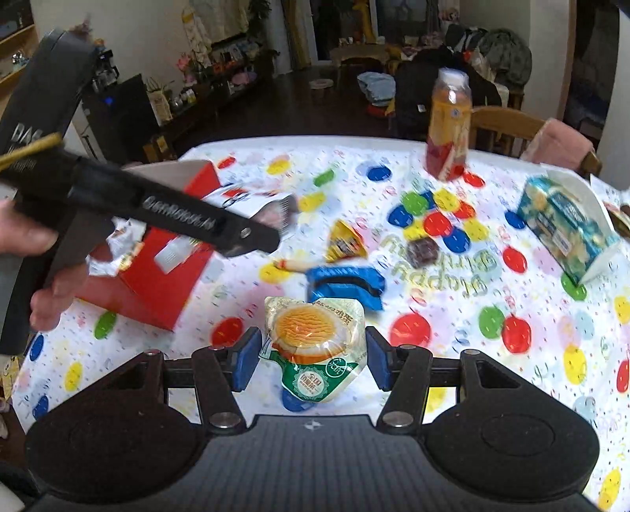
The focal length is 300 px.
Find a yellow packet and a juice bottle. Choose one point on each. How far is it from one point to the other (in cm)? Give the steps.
Yellow packet: pixel (345, 240), depth ≈ 34.2 cm
Juice bottle: pixel (449, 126), depth ≈ 37.5 cm
Offset in the image plane ≈ 24.6 cm
Depth offset = 37.5 − 34.2 = 3.3 cm
Total distance = √(offset in the image plane² + depth offset²) = √(24.6² + 3.3²) = 24.8 cm
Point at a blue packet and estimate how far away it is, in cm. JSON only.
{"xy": [347, 286], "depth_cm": 29.4}
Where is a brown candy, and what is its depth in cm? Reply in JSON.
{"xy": [423, 250], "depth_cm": 32.7}
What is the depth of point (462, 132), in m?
0.38
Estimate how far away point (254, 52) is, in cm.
332.8
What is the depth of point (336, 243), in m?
0.34
